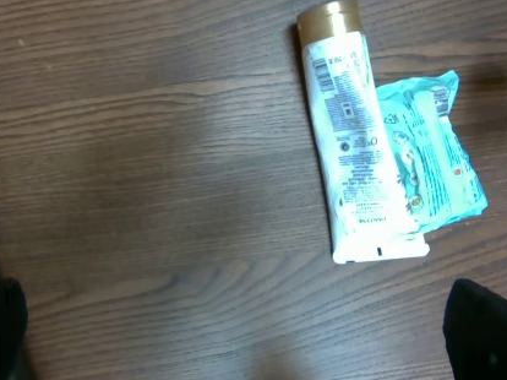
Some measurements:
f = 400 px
**Cutting a strip off one side of this photo to lose the gold cap located at (328,20) but keep the teal packet located at (445,194), which side should I cut, left or right?**
left

**Which way should a wrist camera swing, right or left, to re-center its view from the gold cap located at (328,20) to the teal packet located at (445,194)?**
right

**If this image loads line by line from the top down, which of the teal packet located at (445,194) or the gold cap located at (328,20) appears on screen first?**
the gold cap

